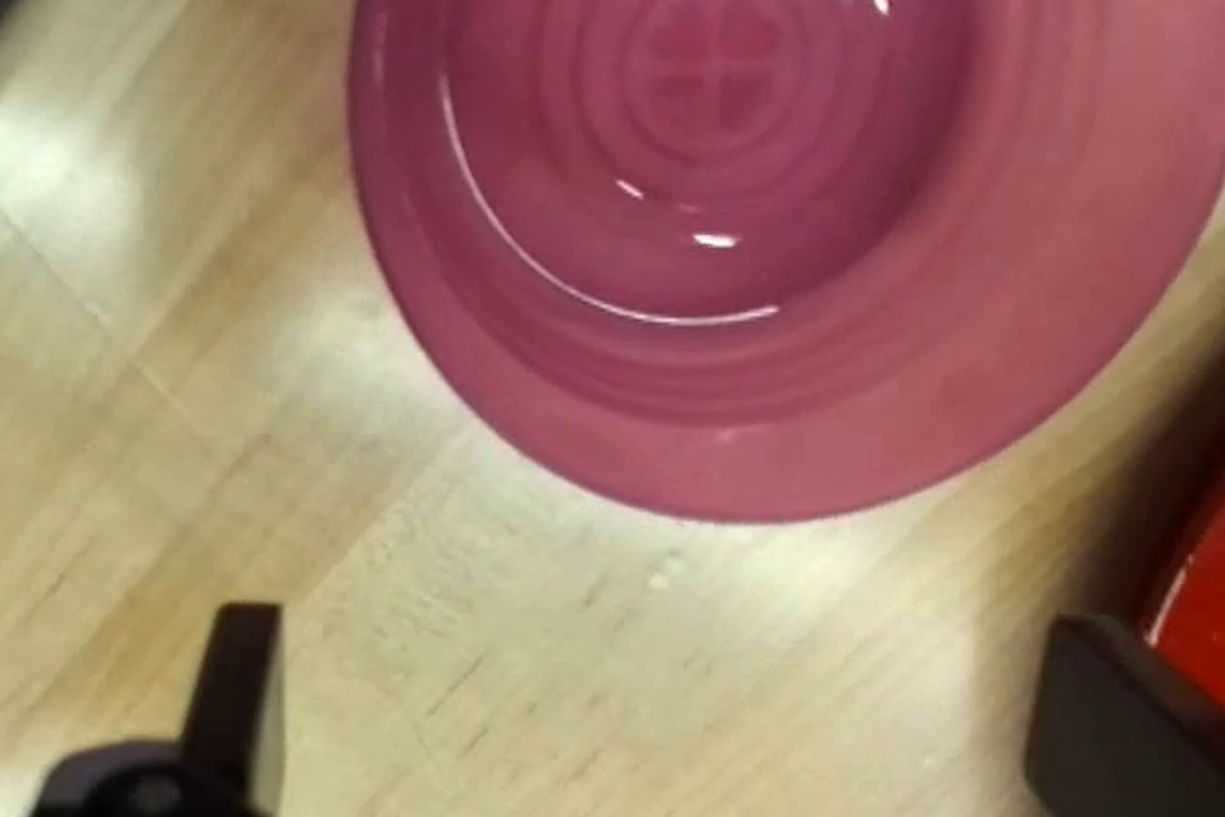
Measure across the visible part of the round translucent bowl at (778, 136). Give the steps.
Real size ≈ 11.9 cm
Opposite edges: (356, 178), (1222, 178)
Size in pixels = 1222 - 356 = 866 px
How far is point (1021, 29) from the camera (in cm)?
21.6
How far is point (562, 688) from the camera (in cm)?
26.3
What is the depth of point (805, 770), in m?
0.28
